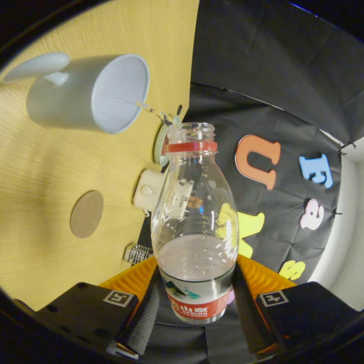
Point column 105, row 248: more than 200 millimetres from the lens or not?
Yes
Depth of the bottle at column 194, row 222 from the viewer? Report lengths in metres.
0.089 metres
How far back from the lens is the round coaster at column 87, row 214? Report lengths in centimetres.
28.4 centimetres
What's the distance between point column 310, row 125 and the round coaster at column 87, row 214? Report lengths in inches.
58.9 inches
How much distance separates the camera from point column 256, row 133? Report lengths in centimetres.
90.8 centimetres
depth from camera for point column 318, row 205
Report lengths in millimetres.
937 millimetres
